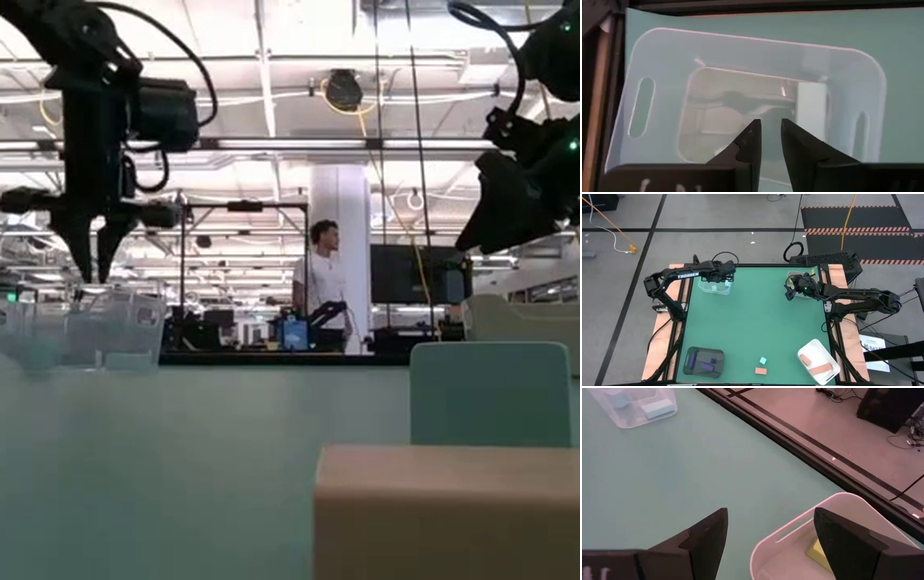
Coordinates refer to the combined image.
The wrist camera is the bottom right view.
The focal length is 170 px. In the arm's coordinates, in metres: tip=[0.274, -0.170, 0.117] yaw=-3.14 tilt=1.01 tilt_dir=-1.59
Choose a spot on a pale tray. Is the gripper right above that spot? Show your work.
Pale tray: pixel (796, 532)
Where the gripper would land: (763, 542)
Error right in the picture ~ 0.040 m
Error up in the picture ~ 0.023 m
Picture right, in the arm's axes = (cos(yaw), sin(yaw)) = (cos(-3.14), sin(-3.14)) = (-1.000, -0.002)
Picture up, in the arm's axes = (-sin(yaw), cos(yaw)) = (0.002, -1.000)
Move = error right * picture right + error up * picture up = 0.040 * (-1.000, -0.002) + 0.023 * (0.002, -1.000) = (-0.040, -0.023) m
New position = tip + move = (0.274, -0.170) + (-0.040, -0.023) = (0.234, -0.193) m
Distance to move = sqrt((-0.040)**2 + (-0.023)**2) = 0.046 m
Lined up (within 0.02 m)? 0.046 >= 0.02, so no
